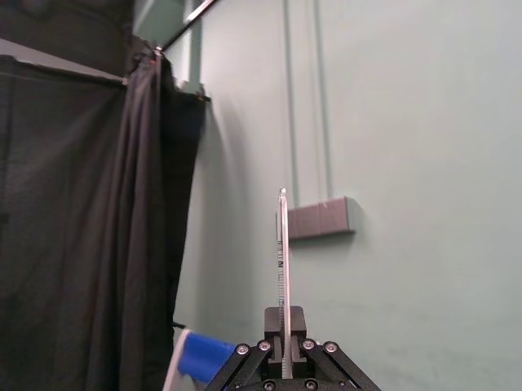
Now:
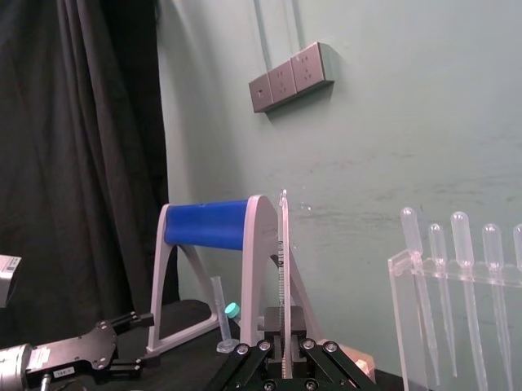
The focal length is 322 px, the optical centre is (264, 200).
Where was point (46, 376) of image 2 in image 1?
out of view
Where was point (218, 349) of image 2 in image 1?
out of view
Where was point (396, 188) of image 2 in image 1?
[409, 346]
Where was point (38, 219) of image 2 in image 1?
[46, 304]
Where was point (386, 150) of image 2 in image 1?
[401, 306]
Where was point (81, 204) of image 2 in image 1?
[93, 296]
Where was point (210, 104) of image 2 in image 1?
[234, 218]
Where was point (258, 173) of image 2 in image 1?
[271, 294]
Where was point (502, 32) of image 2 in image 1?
[507, 231]
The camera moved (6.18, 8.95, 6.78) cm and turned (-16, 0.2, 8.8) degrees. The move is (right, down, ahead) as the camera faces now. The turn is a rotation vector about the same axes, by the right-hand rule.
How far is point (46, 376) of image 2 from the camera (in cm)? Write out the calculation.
Match in image 1: out of view, so can't triangulate
Depth by eye ≈ 37.6 cm
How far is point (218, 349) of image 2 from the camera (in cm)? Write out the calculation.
Match in image 1: out of view, so can't triangulate
Depth by eye ≈ 58.2 cm
